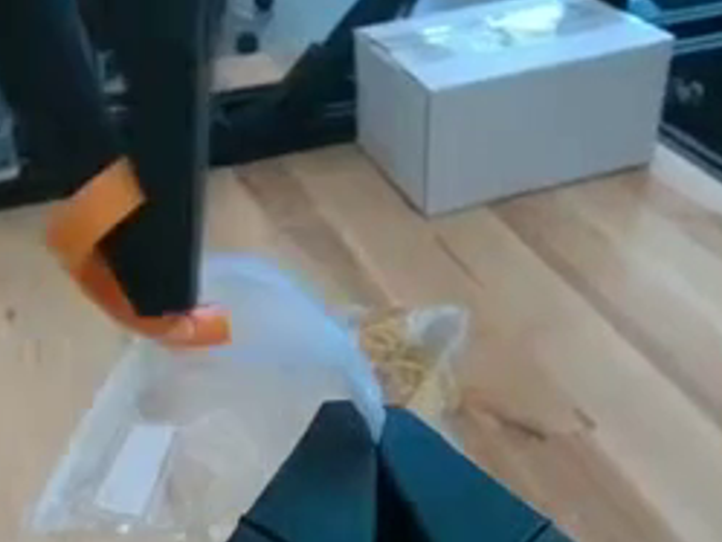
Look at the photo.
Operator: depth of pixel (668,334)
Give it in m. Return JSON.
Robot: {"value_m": 0.447}
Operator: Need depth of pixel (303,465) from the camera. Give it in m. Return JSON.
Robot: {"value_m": 0.087}
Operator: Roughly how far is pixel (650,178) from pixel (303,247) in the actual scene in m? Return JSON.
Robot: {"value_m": 0.216}
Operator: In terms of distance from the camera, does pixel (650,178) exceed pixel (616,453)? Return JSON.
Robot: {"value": true}
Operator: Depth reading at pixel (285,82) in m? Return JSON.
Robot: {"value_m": 0.614}
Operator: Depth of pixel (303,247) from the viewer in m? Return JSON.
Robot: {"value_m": 0.515}
